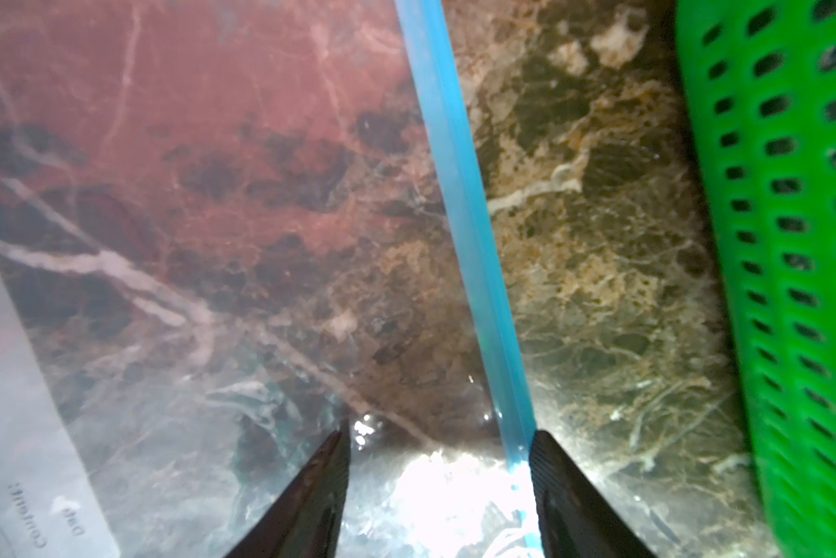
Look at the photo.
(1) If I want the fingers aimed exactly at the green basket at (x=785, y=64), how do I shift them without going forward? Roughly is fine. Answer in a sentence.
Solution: In the plane at right angles to the fingers, the tool must move to align with the green basket by 6 cm to the right and 9 cm up.
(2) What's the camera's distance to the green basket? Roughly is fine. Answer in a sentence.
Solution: In camera coordinates, the green basket has a depth of 6 cm.
